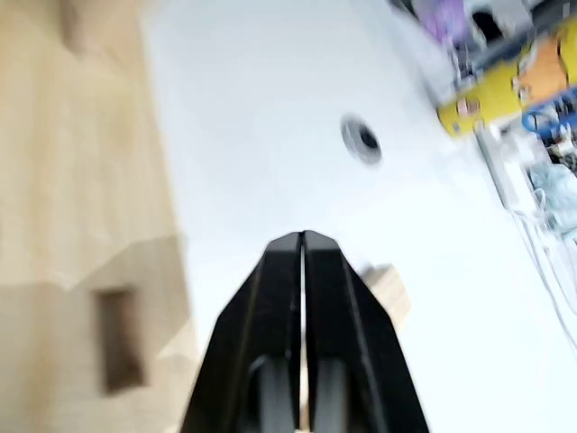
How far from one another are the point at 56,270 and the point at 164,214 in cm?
4.1

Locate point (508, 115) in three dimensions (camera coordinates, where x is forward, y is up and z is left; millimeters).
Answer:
(387, 163, -307)

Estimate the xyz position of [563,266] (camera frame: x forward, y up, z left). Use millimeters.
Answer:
(666, -91, -667)

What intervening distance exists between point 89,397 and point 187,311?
0.041 metres

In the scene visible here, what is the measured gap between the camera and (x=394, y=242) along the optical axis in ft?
0.829

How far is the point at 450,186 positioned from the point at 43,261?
1.390 ft

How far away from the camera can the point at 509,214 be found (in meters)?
0.509

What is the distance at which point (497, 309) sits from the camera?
0.342 m

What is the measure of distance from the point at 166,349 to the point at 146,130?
9.4cm

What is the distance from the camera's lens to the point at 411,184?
1.019 ft

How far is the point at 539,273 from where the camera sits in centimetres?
51.3

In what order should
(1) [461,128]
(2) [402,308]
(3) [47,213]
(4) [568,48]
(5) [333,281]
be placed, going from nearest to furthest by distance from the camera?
(5) [333,281] < (3) [47,213] < (2) [402,308] < (4) [568,48] < (1) [461,128]

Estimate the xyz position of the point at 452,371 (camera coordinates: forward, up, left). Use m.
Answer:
(0.242, -0.125, -0.141)

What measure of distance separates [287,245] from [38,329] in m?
0.084

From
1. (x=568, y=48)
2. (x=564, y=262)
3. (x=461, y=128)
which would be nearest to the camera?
(x=568, y=48)

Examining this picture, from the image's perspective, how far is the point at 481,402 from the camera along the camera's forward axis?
10.05 inches

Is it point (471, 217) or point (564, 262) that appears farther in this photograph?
point (564, 262)

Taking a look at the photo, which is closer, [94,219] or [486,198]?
[94,219]

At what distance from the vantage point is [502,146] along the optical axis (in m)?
0.509

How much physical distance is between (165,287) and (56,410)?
0.161 ft

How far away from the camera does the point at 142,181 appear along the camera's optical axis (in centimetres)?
11.6

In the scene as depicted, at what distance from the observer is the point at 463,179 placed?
1.393 feet

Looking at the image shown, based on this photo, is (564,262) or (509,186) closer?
(509,186)
